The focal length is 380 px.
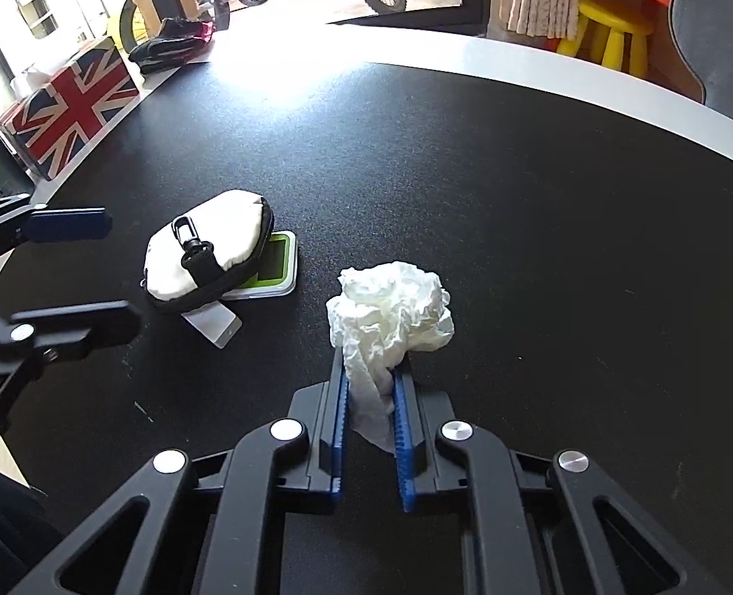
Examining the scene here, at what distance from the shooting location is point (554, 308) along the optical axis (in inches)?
6.93

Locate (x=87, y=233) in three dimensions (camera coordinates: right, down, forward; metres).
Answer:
(-0.165, -0.034, 0.179)

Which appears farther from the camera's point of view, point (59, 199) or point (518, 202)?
point (59, 199)

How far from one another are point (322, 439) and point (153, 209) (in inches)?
9.77

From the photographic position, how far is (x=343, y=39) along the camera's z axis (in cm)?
34.9

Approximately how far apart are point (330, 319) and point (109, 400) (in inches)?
6.19

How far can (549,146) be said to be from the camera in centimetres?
23.1

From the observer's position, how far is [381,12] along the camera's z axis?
116.2 cm

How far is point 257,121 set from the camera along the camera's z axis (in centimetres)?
28.6

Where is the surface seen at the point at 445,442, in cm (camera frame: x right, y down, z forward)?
(1.7, 3.1, 7.6)

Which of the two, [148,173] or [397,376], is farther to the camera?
[148,173]

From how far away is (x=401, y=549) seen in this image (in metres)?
0.13

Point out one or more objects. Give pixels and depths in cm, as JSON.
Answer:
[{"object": "small green-and-white card case", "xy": [273, 266], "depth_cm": 20.0}, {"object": "crumpled tissue", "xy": [389, 316], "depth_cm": 11.0}]

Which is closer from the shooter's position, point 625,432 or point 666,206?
point 625,432

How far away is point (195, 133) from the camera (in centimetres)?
29.4

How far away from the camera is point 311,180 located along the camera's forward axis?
0.789 ft

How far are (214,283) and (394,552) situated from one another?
0.15 meters

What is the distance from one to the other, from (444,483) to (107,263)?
0.27 m
